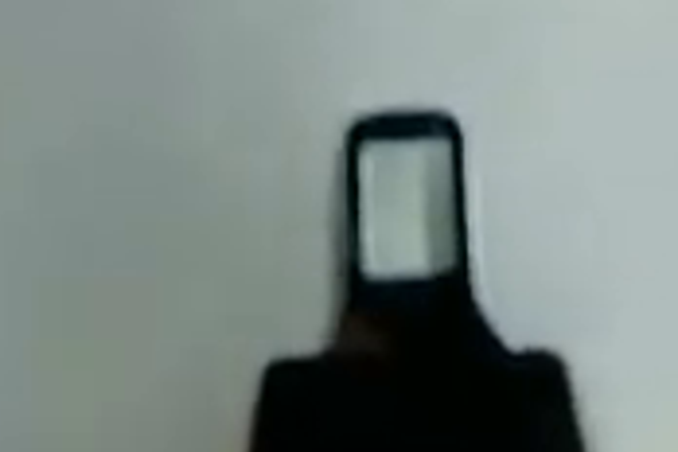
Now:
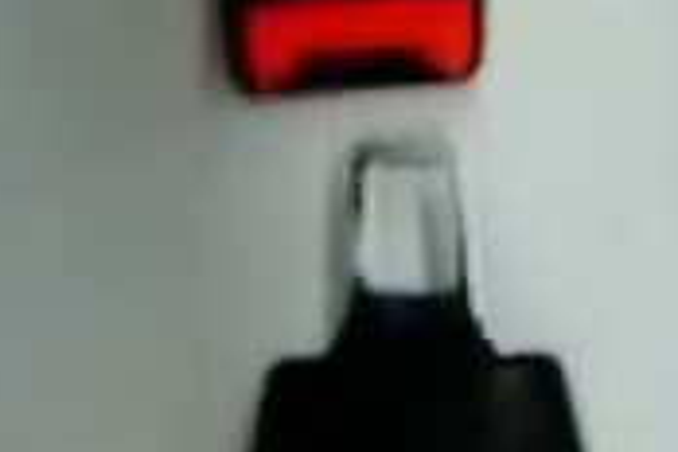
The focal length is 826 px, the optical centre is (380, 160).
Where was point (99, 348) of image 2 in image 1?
out of view
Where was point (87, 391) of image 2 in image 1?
out of view
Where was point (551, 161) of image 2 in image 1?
out of view
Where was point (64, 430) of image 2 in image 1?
out of view
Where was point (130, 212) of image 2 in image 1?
out of view
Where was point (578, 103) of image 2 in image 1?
out of view
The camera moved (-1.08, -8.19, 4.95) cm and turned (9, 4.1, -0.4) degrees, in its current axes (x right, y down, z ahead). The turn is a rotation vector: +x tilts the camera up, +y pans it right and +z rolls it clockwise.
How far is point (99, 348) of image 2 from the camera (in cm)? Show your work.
Match in image 1: out of view, so can't triangulate
Depth by eye ≈ 14.7 cm
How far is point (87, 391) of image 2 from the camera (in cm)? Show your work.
Match in image 1: out of view, so can't triangulate
Depth by eye ≈ 14.3 cm
